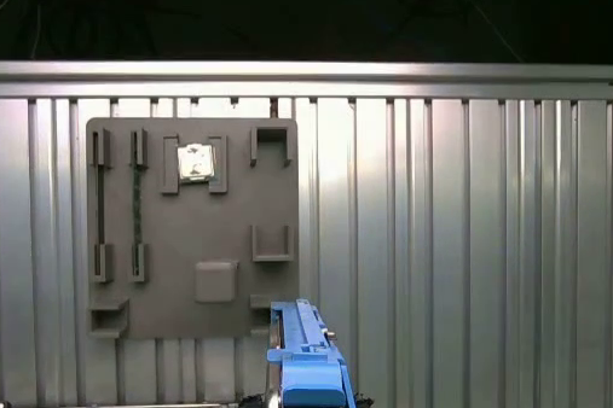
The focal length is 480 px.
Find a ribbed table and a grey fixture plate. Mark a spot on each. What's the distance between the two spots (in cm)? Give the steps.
Ribbed table: pixel (472, 250), depth ≈ 49.4 cm
Grey fixture plate: pixel (194, 229), depth ≈ 46.8 cm
Offset in the image plane ≈ 28.4 cm
Depth offset = 49.4 - 46.8 = 2.6 cm
Distance = √(offset in the image plane² + depth offset²) = √(28.4² + 2.6²) = 28.5 cm
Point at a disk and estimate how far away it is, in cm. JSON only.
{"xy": [308, 369], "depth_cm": 13.8}
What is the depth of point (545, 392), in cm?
50.3
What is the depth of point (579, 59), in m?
1.308
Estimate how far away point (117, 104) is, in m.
0.474
